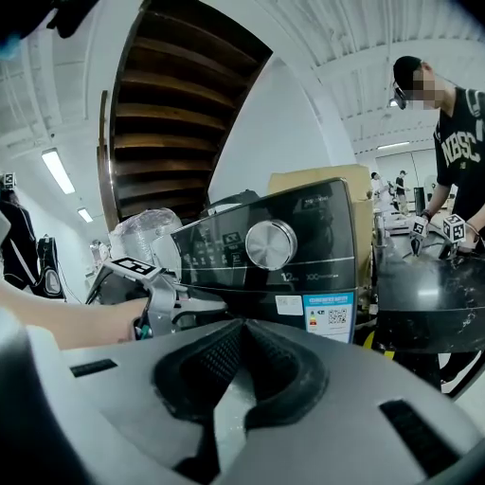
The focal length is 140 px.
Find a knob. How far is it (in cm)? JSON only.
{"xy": [270, 245], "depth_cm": 17.2}
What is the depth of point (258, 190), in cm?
150.4
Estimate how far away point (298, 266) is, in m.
0.178
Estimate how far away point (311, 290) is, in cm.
17.7
